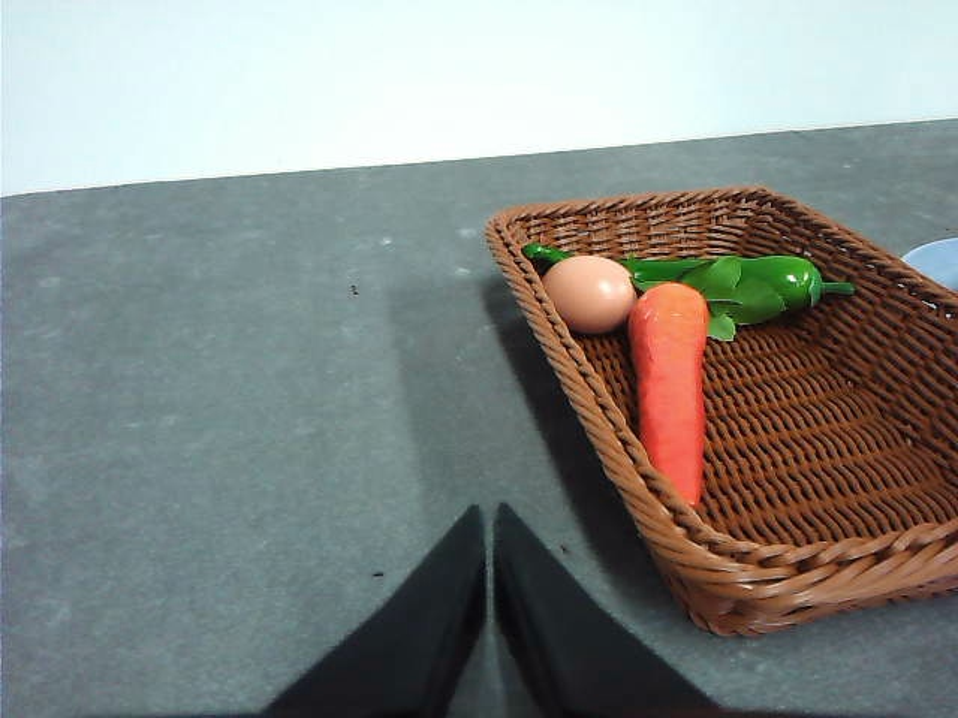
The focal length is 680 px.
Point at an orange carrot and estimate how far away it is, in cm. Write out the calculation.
Pixel: (672, 386)
Edge pixels: (638, 393), (703, 395)
Apparent size = sqrt((703 - 638)^2 + (395 - 393)^2) = 65 px
Actual size: about 2.8 cm
Depth = focal length * actual size / apparent size = 680 * 2.8 / 65 = 29.3 cm
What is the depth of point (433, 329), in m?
0.427
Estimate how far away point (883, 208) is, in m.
0.590
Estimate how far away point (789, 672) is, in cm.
23.0
